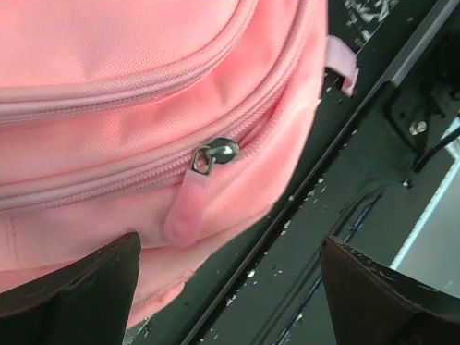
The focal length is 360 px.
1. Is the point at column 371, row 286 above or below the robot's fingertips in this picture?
Below
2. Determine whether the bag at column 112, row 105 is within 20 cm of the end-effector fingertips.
Yes
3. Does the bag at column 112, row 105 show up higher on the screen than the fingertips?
Yes
